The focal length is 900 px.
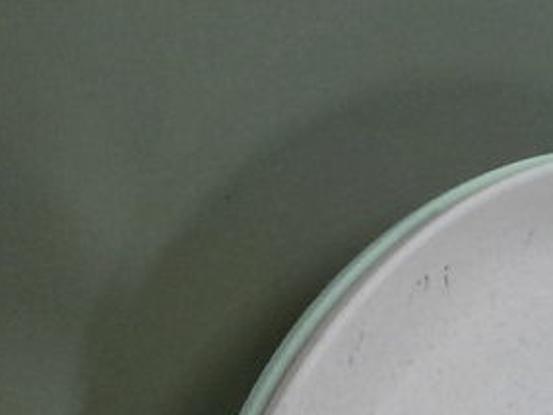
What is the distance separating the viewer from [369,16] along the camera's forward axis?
0.229 m

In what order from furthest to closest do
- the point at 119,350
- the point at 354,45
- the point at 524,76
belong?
the point at 524,76 → the point at 354,45 → the point at 119,350

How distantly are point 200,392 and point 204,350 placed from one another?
1.0 cm

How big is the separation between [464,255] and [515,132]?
50mm

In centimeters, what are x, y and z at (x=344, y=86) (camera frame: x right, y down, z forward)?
(1.7, -3.1, 22.7)

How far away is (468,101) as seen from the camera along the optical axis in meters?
0.244

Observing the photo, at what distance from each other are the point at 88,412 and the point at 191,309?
32mm

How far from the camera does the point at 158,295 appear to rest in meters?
0.210

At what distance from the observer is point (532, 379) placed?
0.790ft

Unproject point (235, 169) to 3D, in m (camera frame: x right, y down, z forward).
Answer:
(-0.010, -0.009, 0.216)

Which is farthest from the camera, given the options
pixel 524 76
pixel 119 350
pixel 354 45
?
pixel 524 76

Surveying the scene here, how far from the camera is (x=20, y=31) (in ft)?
0.637

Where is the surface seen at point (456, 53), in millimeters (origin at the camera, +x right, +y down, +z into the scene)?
(49, -42, 241)

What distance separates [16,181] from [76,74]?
0.026 m

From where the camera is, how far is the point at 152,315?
0.210 m

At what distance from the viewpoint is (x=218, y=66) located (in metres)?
0.213

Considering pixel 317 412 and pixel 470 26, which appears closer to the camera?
pixel 317 412

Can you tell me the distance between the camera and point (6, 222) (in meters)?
0.196

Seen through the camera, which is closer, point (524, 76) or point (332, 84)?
point (332, 84)

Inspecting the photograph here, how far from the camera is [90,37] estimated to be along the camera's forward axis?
7.89 inches

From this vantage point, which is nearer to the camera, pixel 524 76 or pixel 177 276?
pixel 177 276

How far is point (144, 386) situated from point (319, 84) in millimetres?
84

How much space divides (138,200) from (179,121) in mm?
21
